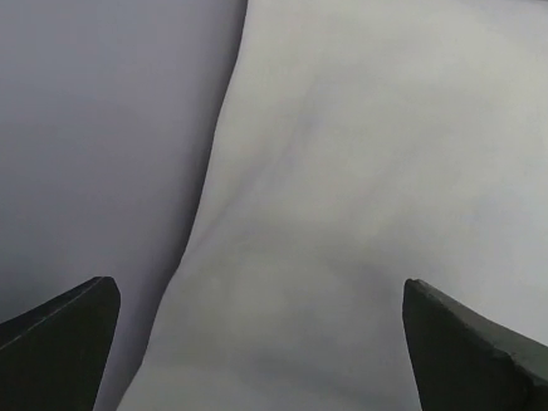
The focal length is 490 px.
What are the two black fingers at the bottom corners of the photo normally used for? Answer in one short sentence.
They are used to grip and pick up objects.

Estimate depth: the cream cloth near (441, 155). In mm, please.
Roughly 195 millimetres

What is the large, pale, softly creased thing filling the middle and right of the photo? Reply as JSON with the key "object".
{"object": "cloth"}

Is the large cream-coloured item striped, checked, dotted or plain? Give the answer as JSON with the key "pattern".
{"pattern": "plain"}

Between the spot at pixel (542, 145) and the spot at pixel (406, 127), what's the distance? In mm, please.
Roughly 52 millimetres

